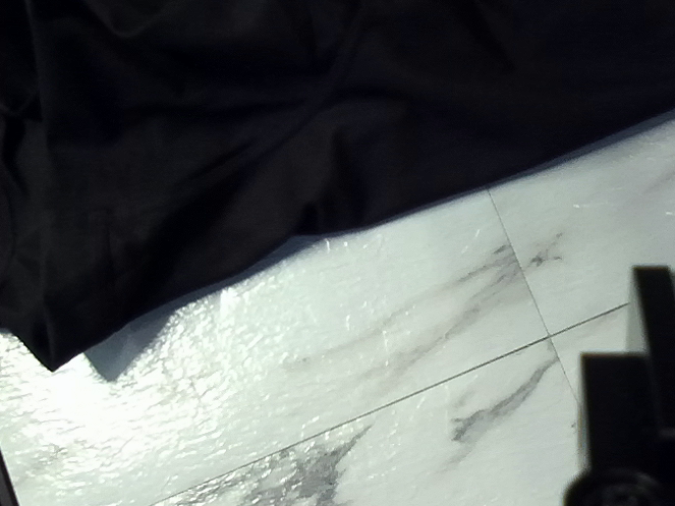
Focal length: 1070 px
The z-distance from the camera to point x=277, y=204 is 59.7 centimetres.
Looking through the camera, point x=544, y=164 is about 58.2 centimetres away.
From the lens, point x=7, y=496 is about 63.1 centimetres away.
